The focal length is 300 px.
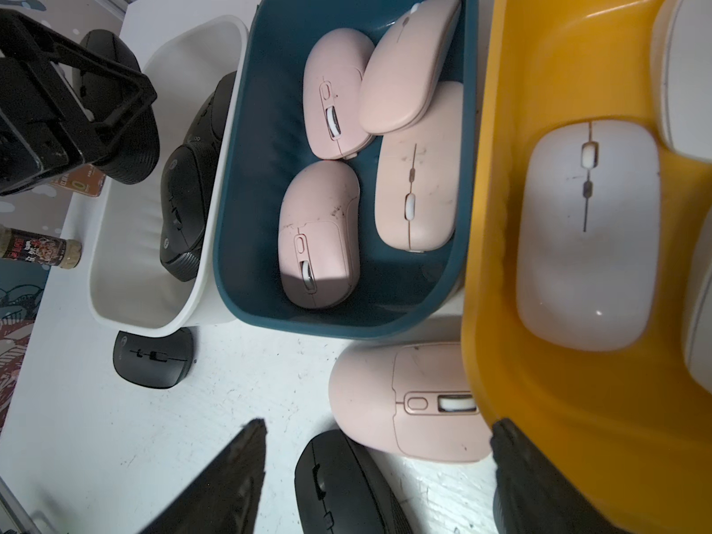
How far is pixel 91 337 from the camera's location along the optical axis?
0.40 meters

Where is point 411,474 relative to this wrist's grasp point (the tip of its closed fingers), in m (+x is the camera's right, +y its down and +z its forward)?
(0.026, 0.068, 0.086)

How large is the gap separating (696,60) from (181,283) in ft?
1.32

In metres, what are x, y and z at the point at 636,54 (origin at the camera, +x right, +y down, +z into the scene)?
(0.156, -0.111, 0.153)

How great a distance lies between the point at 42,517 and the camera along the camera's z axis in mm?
383

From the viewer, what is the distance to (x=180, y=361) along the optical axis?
286 millimetres

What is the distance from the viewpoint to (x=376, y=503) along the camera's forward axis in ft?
0.55

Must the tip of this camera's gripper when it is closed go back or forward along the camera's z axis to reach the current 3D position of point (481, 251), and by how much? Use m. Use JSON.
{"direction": "forward", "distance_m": 0.024}

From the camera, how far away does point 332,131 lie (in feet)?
0.73

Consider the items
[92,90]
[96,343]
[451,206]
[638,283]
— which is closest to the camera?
[638,283]

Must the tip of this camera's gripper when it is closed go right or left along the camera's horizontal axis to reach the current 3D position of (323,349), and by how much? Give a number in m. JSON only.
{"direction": "left", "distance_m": 0.032}

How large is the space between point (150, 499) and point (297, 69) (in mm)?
384

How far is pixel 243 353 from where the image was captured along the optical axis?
268mm

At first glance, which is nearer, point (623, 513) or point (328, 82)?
point (623, 513)

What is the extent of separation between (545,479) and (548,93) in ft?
0.64

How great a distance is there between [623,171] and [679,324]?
0.07m

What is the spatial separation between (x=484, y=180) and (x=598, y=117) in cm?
9.9

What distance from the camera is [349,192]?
215mm

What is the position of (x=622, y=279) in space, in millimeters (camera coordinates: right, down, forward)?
(120, 5, 125)

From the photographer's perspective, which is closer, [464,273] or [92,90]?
[464,273]

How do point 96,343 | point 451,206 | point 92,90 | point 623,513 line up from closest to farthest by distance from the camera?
1. point 623,513
2. point 451,206
3. point 92,90
4. point 96,343

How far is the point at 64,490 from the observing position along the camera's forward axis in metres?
0.37

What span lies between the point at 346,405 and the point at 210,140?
252 millimetres

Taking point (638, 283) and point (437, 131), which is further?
point (437, 131)

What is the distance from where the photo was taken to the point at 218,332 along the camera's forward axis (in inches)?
11.37

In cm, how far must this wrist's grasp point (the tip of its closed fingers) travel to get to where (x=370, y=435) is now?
8.1

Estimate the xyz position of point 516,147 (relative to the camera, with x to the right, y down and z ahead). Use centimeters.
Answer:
(9.6, -6.6, 16.9)
